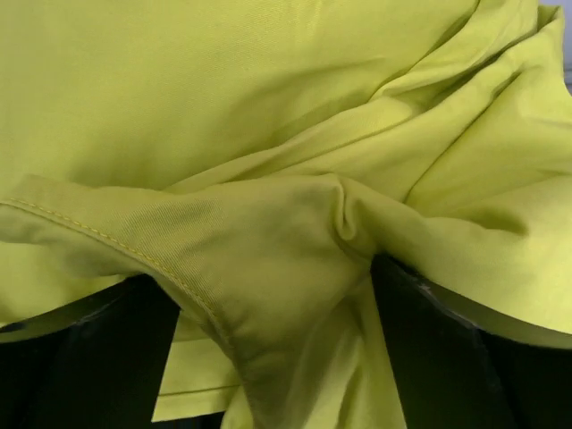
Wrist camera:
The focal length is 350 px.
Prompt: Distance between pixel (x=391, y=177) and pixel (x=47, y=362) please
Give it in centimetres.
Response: 13.0 cm

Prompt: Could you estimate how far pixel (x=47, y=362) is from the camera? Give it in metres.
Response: 0.064 m

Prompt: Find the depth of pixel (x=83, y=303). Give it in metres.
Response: 0.093 m

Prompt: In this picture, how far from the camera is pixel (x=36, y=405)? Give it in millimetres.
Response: 63 mm

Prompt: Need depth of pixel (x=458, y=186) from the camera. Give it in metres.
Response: 0.152 m

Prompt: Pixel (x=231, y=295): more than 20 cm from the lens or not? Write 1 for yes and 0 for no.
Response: 0

